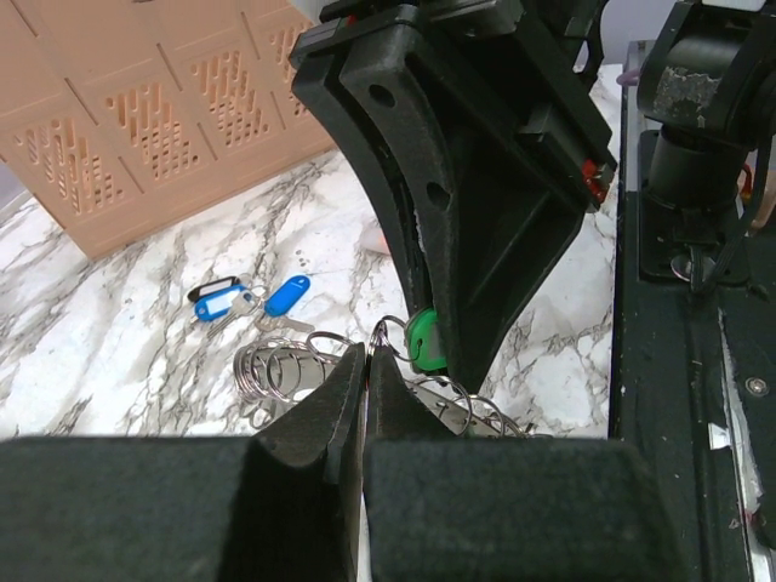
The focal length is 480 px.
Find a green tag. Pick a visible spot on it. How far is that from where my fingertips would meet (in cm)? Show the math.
Where the fingertips would meet: at (370, 357), depth ≈ 14.9 cm
Green tag: at (424, 340), depth ≈ 16.8 cm
Ahead = object depth − fingertip depth = 16.8 − 14.9 = 1.9 cm
Right of the fingertips ≈ 1.8 cm
Down from the fingertips ≈ -0.4 cm
Straight-line distance = √(ahead² + right² + down²) = √(1.9² + 1.8² + (-0.4)²) = 2.6 cm
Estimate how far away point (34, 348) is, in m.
0.42
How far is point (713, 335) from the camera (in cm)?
31.4
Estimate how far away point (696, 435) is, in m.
0.28
